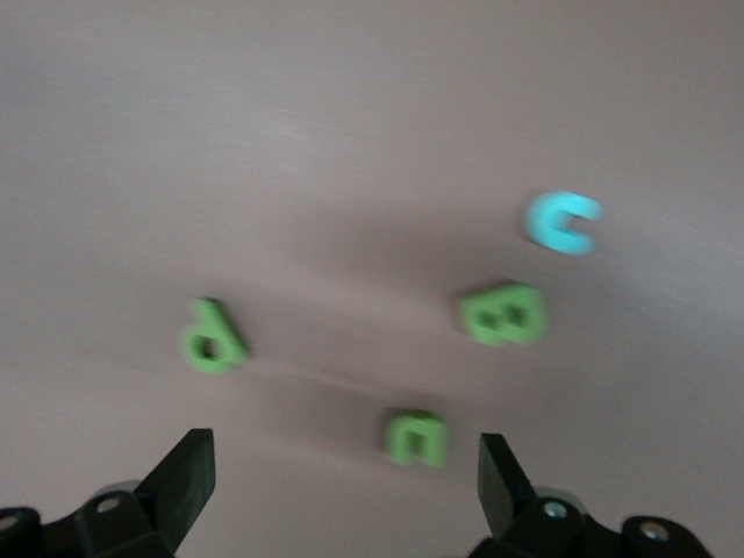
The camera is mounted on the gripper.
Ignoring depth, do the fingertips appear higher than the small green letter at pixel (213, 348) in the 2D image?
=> No.
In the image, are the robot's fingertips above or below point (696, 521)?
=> The robot's fingertips appear above point (696, 521) in the image.
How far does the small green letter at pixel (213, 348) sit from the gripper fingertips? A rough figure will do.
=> My estimate: 3 inches.
